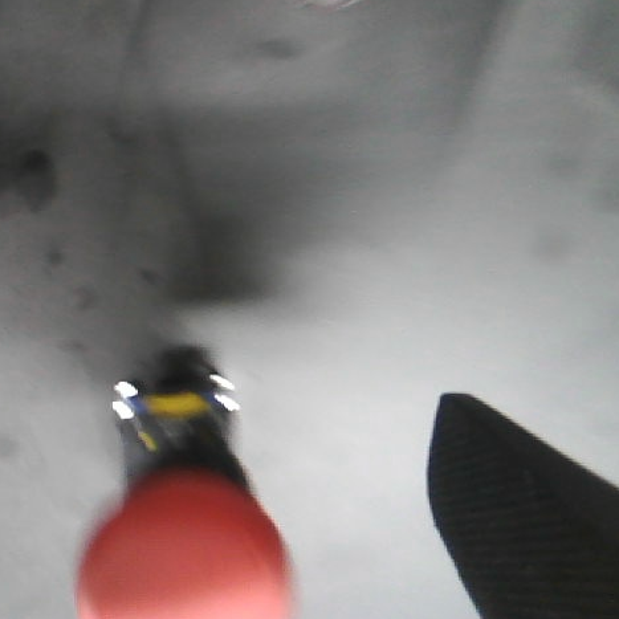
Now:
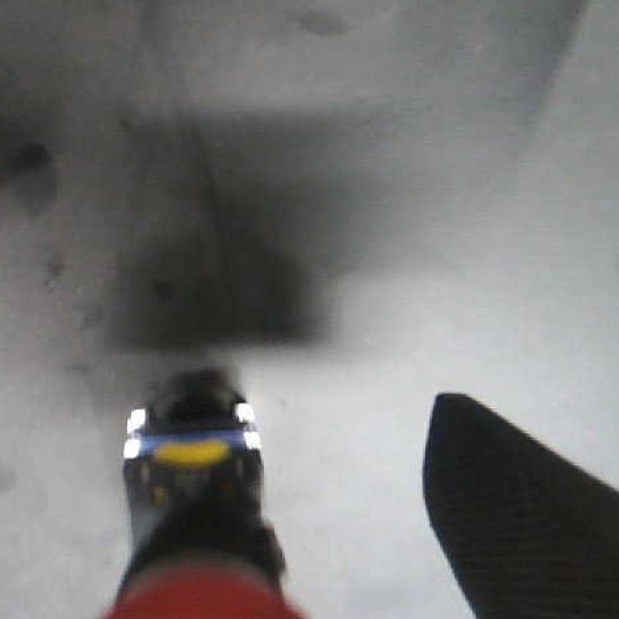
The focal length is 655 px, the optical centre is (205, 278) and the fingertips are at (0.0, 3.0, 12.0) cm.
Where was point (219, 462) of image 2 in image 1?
[201, 418]
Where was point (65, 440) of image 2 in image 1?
[63, 412]
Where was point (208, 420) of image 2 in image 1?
[190, 388]
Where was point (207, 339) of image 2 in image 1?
[186, 320]
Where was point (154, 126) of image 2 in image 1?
[139, 135]
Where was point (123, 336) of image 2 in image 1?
[114, 317]
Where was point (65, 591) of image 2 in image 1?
[62, 552]
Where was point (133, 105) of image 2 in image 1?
[121, 117]
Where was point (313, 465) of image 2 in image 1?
[282, 432]
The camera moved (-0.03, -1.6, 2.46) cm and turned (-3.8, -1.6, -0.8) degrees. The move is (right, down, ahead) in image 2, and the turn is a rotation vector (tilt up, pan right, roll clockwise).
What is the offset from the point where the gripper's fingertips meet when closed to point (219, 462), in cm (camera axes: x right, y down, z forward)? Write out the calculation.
Same point in image 1: (201, 418)
Lens distortion: small
Without the rotation = (201, 418) rotated by (3.8, 1.6, 0.8) degrees = (218, 373)
Shift in y = 373 − 462 = -89 px
Pixels from centre = 373 − 278 = 95 px
Depth = (focal length × move down − pixels from centre × move ahead) / shift = (655 × (-1.6) − 95 × 2.46) / (-89) = (-1048 − 233.7) / (-89) = -1281.7 / (-89) = 14.4 cm
Right of the camera = (x − centre x) × depth / focal length = (219 − 205) × 14.4 / 655 = 0.3 cm
Down from the camera = (y − centre y) × depth / focal length = (462 − 278) × 14.4 / 655 = 4.0 cm
From the fingertips = (right, down, depth) − fingertips = (0.3, 4.0, 14.4) − (0.0, 3.0, 12.0) = (0.3, 1.0, 2.4) cm
Between the fingers? no
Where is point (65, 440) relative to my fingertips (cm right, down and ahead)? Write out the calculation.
Same point in image 1: (63, 412)
Lens distortion: small
Without the rotation = (63, 412) rotated by (3.8, 1.6, 0.8) degrees = (82, 365)
Shift in y = 365 − 440 = -75 px
Pixels from centre = 365 − 278 = 87 px
Depth = (focal length × move down − pixels from centre × move ahead) / shift = (655 × (-1.6) − 87 × 2.46) / (-75) = (-1048 − 214.02) / (-75) = -1262.02 / (-75) = 16.8 cm
Right of the camera = (x − centre x) × depth / focal length = (65 − 205) × 16.8 / 655 = -3.6 cm
Down from the camera = (y − centre y) × depth / focal length = (440 − 278) × 16.8 / 655 = 4.2 cm
From the fingertips = (right, down, depth) − fingertips = (-3.6, 4.2, 16.8) − (0.0, 3.0, 12.0) = (-3.6, 1.2, 4.8) cm
Between the fingers? no
